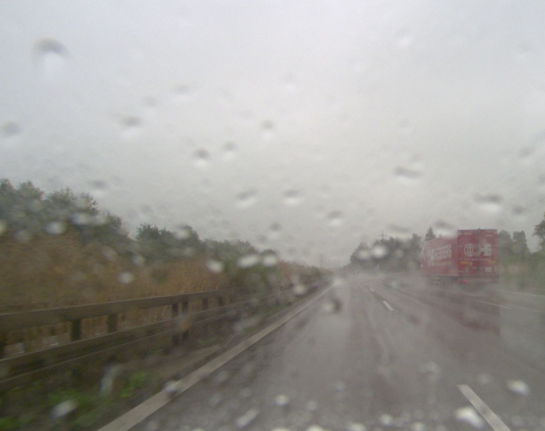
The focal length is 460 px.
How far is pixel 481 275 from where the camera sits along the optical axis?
26.4 meters

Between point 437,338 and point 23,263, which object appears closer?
point 23,263

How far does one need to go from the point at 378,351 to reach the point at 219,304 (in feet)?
21.5

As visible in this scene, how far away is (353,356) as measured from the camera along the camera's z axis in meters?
7.81

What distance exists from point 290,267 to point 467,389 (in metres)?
23.6

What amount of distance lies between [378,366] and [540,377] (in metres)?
2.40

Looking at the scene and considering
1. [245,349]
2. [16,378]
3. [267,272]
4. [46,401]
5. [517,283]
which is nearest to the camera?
[16,378]

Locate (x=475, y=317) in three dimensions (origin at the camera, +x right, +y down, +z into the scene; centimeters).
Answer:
(1251, 613, 2613)

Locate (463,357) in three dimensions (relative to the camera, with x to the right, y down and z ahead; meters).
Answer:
(11.72, 8.52, 25.90)

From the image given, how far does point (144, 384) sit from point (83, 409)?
117cm

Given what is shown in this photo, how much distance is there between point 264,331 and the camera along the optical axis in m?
12.2

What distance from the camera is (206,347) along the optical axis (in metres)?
9.67

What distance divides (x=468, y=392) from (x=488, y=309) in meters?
23.9

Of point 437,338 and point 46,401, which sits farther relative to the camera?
point 437,338

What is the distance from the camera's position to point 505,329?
25.7 metres

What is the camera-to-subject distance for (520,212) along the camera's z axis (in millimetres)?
25959

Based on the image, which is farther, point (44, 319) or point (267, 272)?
point (267, 272)

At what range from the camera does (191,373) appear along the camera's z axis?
7260 mm

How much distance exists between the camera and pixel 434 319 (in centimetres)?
2688

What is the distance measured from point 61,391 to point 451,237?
25.4 metres

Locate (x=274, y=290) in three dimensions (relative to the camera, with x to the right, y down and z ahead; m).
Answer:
(0.17, 2.91, 18.05)

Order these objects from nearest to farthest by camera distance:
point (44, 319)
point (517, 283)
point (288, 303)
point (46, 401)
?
point (46, 401), point (44, 319), point (288, 303), point (517, 283)

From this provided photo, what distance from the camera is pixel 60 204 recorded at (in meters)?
56.2
